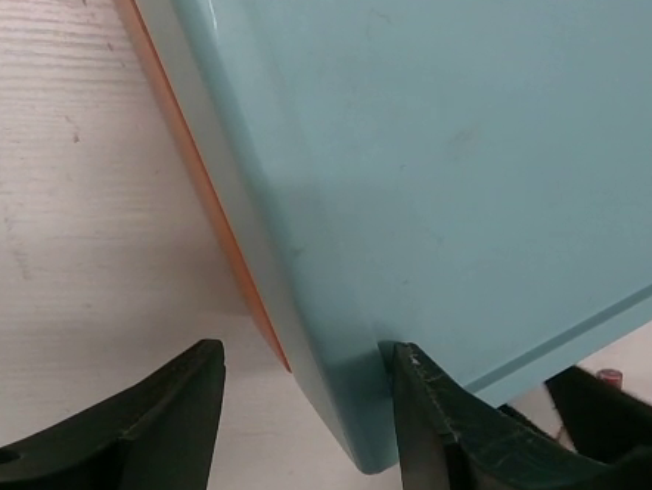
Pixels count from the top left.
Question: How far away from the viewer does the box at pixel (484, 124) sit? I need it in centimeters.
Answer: 14.1 cm

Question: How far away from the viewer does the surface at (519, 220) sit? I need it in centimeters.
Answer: 14.9 cm

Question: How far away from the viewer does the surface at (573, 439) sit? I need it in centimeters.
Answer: 26.6 cm

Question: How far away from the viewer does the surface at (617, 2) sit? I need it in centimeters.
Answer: 14.7 cm

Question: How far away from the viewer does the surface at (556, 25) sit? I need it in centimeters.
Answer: 14.3 cm

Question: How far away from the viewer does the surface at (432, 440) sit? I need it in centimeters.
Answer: 8.7 cm

